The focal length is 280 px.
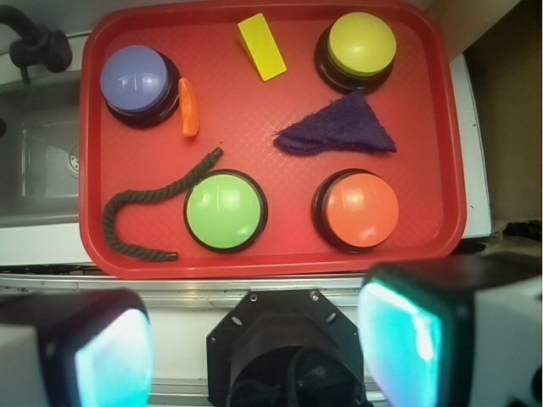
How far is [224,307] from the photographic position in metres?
0.319

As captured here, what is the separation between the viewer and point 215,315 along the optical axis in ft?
1.045
